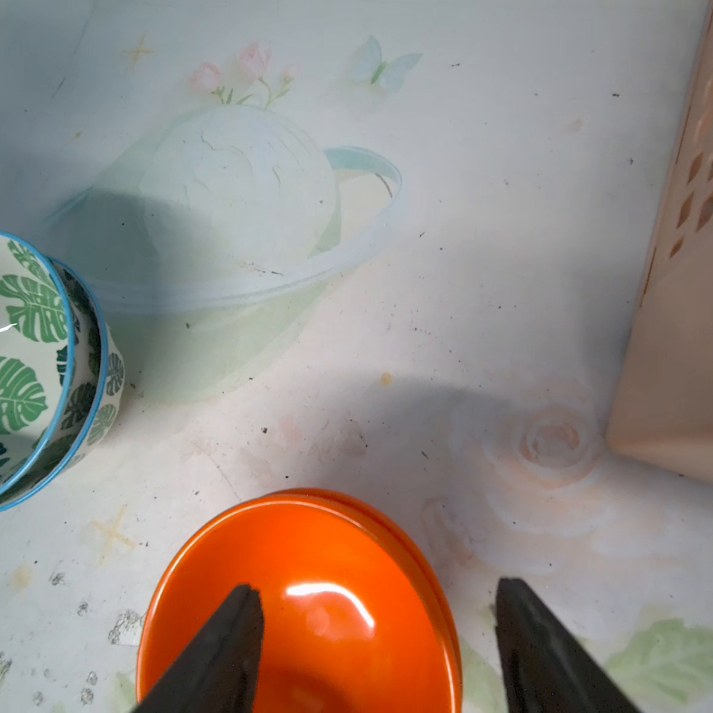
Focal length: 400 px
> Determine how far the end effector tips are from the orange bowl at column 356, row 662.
9.6 cm
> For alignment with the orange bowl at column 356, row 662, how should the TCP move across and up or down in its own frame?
left 0.4 cm, down 9.0 cm
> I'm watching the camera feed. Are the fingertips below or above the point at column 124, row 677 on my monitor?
above
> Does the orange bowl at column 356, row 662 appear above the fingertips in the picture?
no
